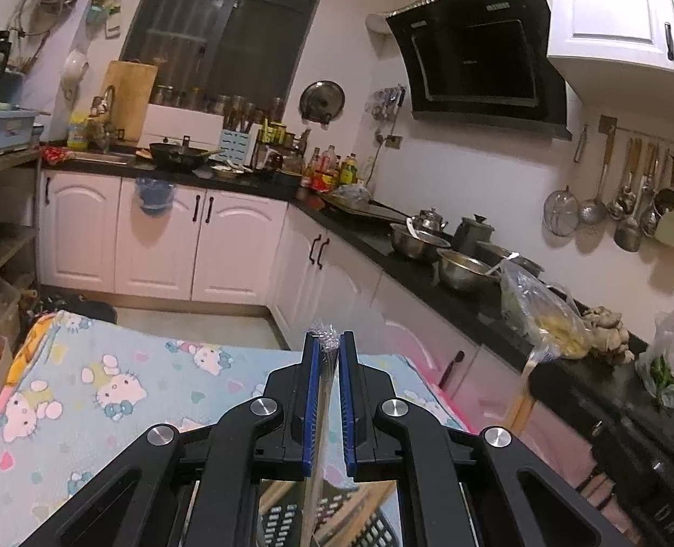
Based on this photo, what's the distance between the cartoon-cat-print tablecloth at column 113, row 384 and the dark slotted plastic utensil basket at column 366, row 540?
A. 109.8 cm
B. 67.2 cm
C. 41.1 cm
C.
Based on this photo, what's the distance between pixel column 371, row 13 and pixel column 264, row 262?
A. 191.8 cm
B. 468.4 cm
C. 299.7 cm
A.
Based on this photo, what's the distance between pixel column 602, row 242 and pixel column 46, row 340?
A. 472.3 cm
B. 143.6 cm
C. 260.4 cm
B.
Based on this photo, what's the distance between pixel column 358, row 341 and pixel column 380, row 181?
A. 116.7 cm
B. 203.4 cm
A.
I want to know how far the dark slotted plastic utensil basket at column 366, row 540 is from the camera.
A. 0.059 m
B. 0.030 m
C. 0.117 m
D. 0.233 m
D.
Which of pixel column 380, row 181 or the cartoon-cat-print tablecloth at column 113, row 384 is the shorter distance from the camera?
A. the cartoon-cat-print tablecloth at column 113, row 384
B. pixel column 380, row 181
A.
